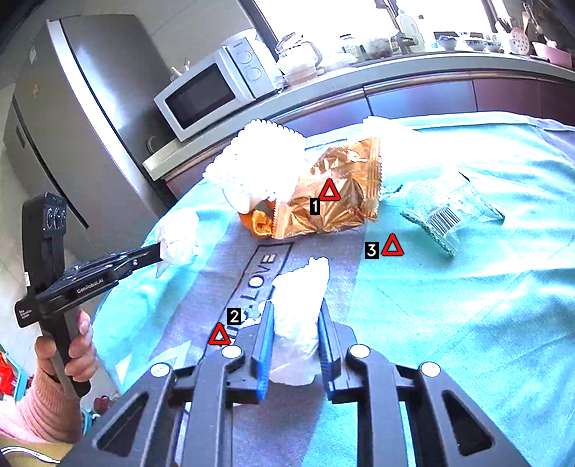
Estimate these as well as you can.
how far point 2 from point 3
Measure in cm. The real-world distance between point 2 and point 3 is approximately 14.8cm.
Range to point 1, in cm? Point 1 lies at roughly 18.5cm from the camera.
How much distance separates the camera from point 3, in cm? From where the picture was taken, point 3 is about 15.9cm away.
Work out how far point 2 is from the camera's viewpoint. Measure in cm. The estimated depth of point 2 from the camera is 16.5cm.
